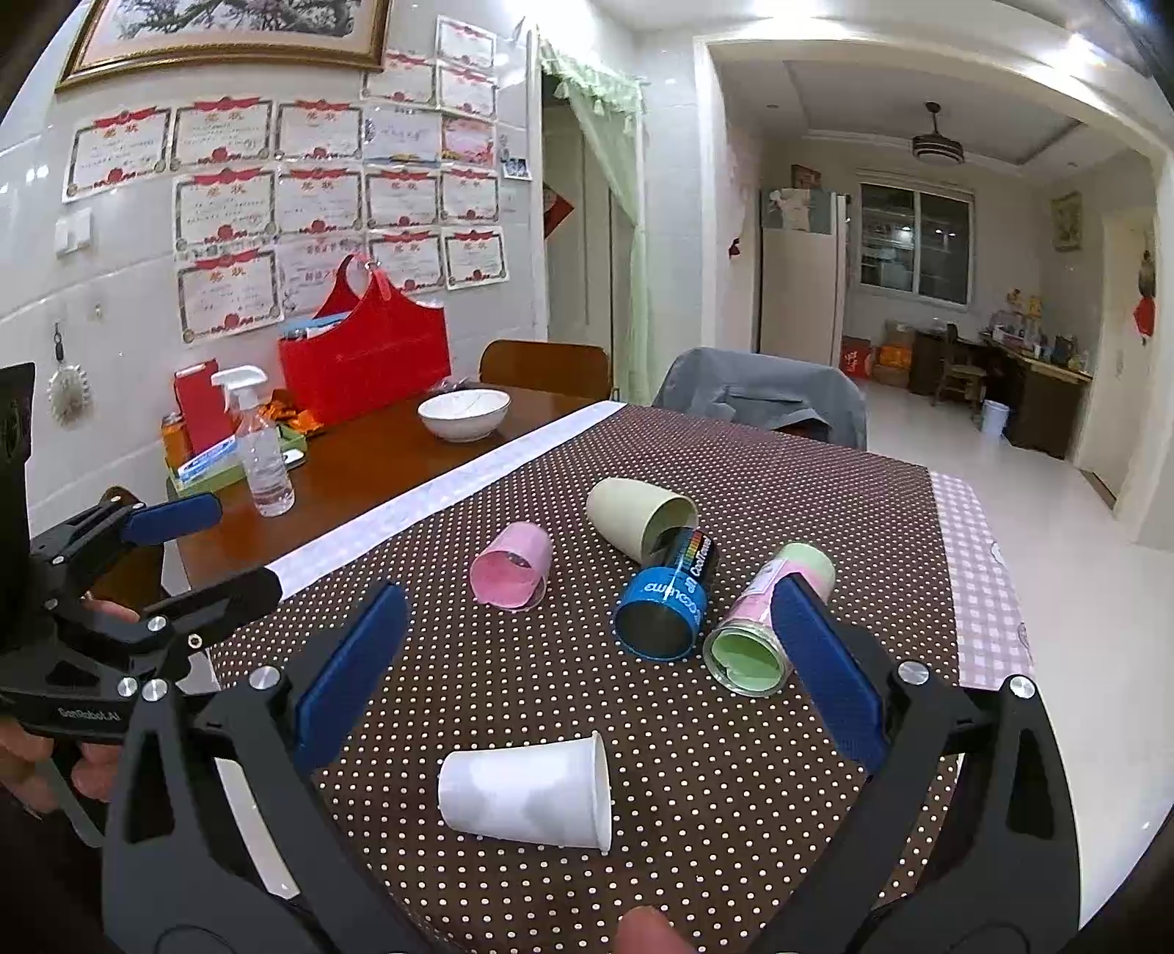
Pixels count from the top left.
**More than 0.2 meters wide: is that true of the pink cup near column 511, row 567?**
nope

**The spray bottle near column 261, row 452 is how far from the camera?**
The depth is 51.5 centimeters.

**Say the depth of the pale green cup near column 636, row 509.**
Looks like 42.6 centimeters.

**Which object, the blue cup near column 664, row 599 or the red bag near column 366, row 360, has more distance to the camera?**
It would be the red bag.

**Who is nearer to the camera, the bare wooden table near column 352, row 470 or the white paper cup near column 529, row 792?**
The white paper cup, I think.

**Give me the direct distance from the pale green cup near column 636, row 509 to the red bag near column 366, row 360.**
They're about 79.0 centimeters apart.

